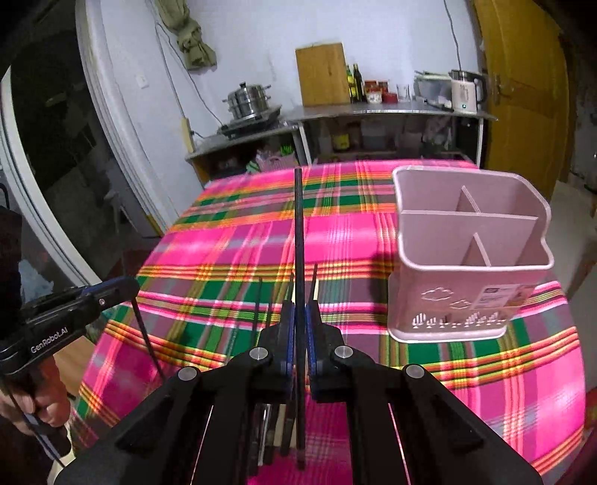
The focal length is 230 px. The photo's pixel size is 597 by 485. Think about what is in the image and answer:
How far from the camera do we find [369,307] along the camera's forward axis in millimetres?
243

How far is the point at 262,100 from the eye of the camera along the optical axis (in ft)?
3.746

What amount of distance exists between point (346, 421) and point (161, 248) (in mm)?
472

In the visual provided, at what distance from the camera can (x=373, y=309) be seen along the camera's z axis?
240 mm

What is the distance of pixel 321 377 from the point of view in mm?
70

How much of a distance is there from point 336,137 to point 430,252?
4.561ft

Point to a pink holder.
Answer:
[462, 261]

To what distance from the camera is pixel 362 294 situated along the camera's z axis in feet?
0.845

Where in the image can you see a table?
[469, 400]

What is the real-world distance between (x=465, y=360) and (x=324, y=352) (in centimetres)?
19.2

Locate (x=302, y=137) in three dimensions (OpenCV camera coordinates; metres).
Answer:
(0.024, -0.599, 1.106)

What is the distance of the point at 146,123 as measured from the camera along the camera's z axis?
36.09 inches

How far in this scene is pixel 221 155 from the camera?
1.391 meters

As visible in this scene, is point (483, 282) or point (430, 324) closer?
point (483, 282)

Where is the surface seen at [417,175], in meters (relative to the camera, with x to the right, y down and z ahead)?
(0.110, -0.069, 0.182)

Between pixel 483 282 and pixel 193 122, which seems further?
pixel 193 122

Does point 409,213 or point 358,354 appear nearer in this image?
point 358,354

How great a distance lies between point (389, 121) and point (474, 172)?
1.371m

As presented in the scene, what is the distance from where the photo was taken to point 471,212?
15.9 cm
